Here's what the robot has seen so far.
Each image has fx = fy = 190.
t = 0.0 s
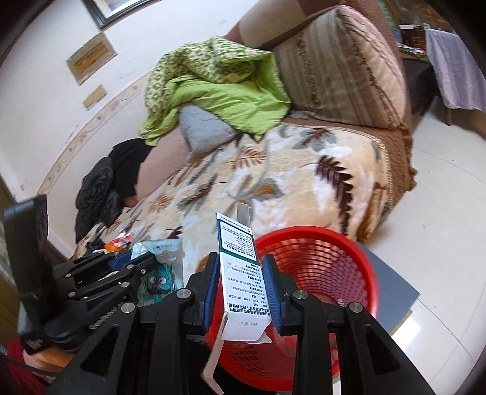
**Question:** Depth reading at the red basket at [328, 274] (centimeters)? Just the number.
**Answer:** 24.4

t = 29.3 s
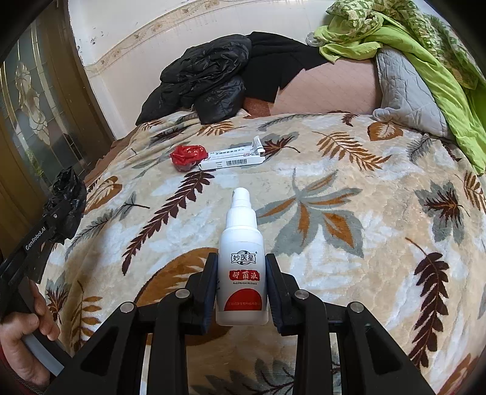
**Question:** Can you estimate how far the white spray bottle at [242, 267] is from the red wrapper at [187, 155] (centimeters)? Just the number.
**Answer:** 28.3

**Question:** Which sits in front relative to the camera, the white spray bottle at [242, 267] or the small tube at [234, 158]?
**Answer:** white spray bottle

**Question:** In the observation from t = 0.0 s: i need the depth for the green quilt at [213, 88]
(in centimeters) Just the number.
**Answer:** 66.3

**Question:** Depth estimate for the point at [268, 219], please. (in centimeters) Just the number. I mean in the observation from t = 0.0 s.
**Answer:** 31.1

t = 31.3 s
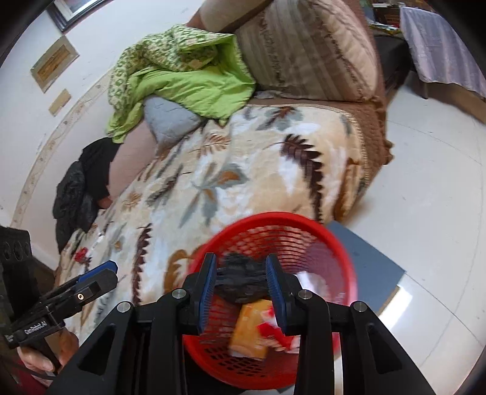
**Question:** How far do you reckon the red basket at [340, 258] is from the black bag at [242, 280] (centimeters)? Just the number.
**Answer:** 12.4

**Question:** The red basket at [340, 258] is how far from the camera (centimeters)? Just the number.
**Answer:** 16.0

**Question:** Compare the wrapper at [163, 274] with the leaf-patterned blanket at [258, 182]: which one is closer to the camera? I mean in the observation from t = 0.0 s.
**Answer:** wrapper

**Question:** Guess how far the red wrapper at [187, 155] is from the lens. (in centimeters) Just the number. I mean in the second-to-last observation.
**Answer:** 32.7

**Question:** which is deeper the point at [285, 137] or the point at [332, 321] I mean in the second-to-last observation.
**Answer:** point at [285, 137]

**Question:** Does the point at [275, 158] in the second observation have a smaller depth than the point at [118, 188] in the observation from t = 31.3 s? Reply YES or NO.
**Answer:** YES

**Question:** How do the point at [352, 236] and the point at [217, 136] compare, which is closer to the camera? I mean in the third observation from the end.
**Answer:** point at [352, 236]

